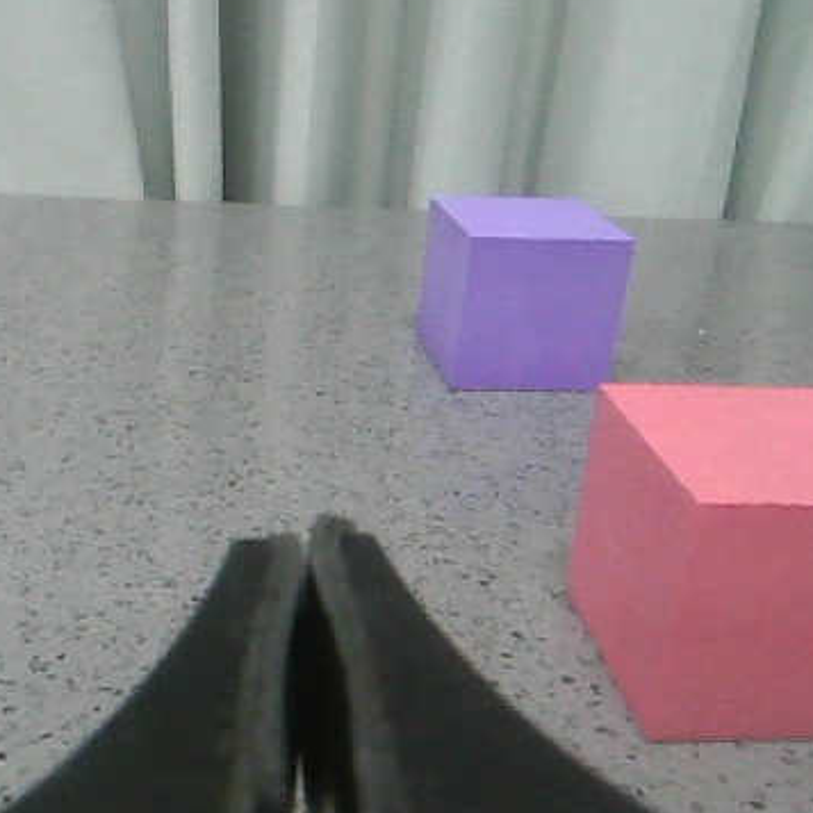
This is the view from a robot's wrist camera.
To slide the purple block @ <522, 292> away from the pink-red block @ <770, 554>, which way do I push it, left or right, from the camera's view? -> Left.
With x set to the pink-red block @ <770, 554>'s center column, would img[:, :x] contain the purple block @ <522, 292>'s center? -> Yes.
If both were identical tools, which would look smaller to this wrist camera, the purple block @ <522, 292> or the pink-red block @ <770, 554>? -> The purple block.
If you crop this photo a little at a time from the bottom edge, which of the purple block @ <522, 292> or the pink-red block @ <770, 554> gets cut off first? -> The pink-red block.
